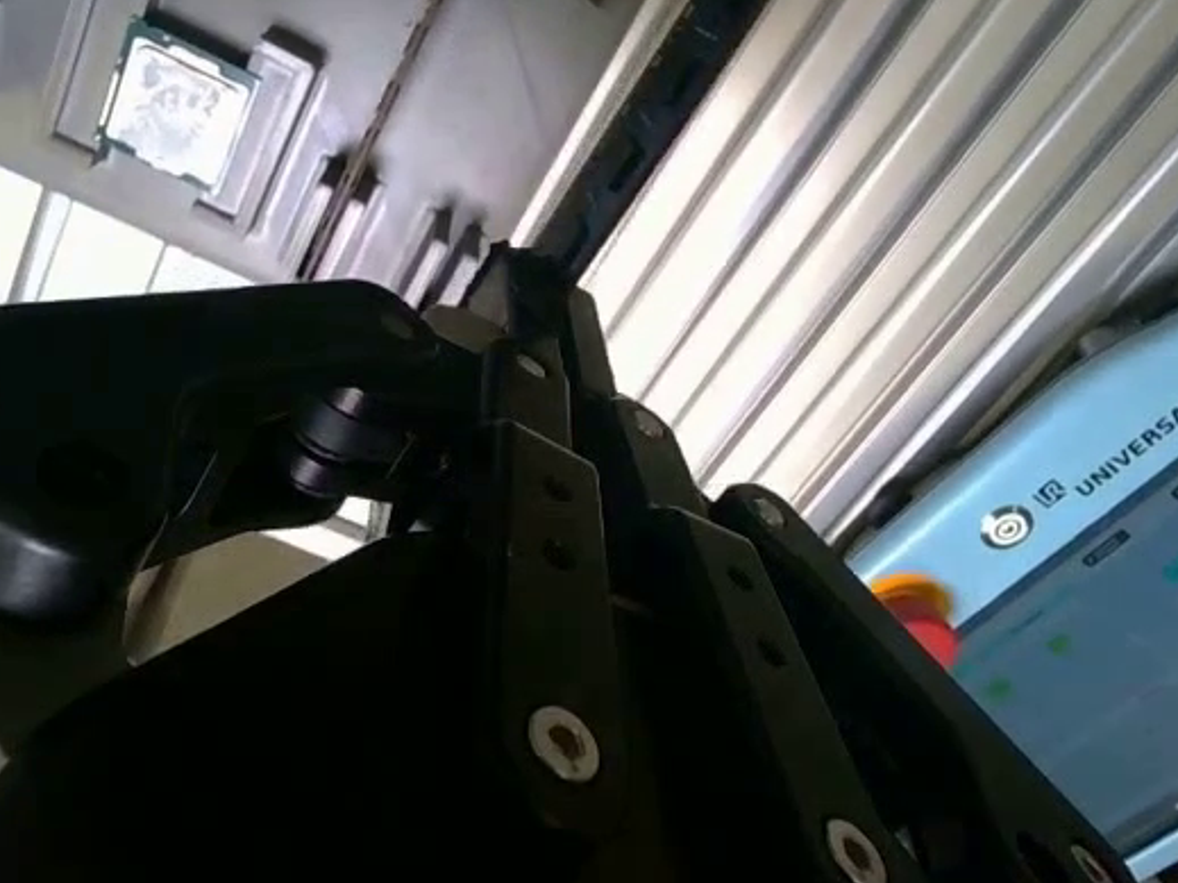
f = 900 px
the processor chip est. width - 1.4 inches
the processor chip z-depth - 9.8 inches
